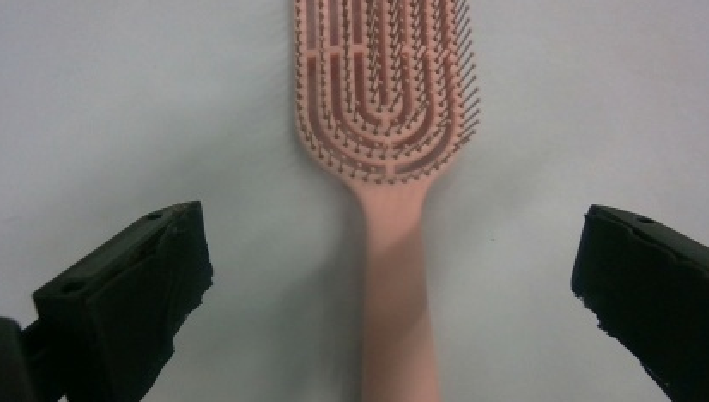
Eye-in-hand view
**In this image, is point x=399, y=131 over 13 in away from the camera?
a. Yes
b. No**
b

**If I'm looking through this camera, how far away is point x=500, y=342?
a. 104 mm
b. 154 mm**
b

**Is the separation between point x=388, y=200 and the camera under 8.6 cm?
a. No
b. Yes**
a

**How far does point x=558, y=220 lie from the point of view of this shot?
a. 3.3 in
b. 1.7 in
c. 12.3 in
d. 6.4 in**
d

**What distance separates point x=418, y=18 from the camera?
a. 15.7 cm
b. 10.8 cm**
a

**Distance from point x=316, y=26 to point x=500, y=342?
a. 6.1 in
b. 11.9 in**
a

